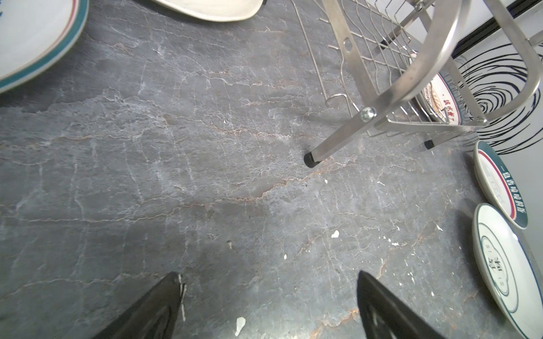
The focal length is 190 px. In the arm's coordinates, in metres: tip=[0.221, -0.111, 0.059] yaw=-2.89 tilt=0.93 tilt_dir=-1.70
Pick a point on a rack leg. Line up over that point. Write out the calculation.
Rack leg: at (357, 125)
Going straight down, the gripper lands at: (233, 272)
Error right in the image ≈ 0.072 m
Error up in the image ≈ 0.099 m
Image right, in the arm's axes = (cos(yaw), sin(yaw)) = (cos(-2.89), sin(-2.89)) = (-0.969, -0.249)
Image up, in the arm's axes = (-sin(yaw), cos(yaw)) = (0.249, -0.969)
Move = error right · image right + error up · image up = 0.072 · (-0.969, -0.249) + 0.099 · (0.249, -0.969) = (-0.045, -0.114) m
Target = tip + move = (0.221, -0.111) + (-0.045, -0.114) = (0.176, -0.225) m
Distance to move = √((-0.045)² + (-0.114)²) = 0.123 m
Lined up to begin with (within 0.02 m)? 0.123 ≥ 0.02, so no
